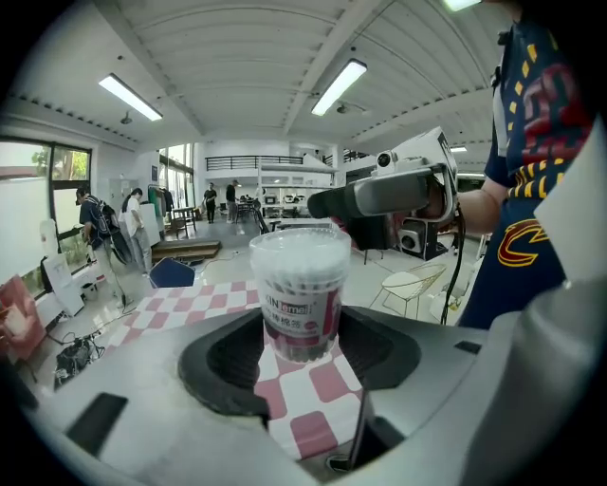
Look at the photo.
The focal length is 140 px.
Quick one: depth of the surface at (238, 248)?
About 3.21 meters
Quick one: depth of the cotton swab container at (300, 285)?
About 0.06 meters
Quick one: depth of the surface at (194, 326)?
About 0.06 meters
Quick one: depth of the surface at (197, 246)?
About 2.77 meters
Quick one: depth of the surface at (256, 126)?
About 2.77 meters
Quick one: depth of the surface at (361, 263)?
About 2.63 meters
From this vantage point, how far off is the surface at (238, 292)?
About 0.53 meters
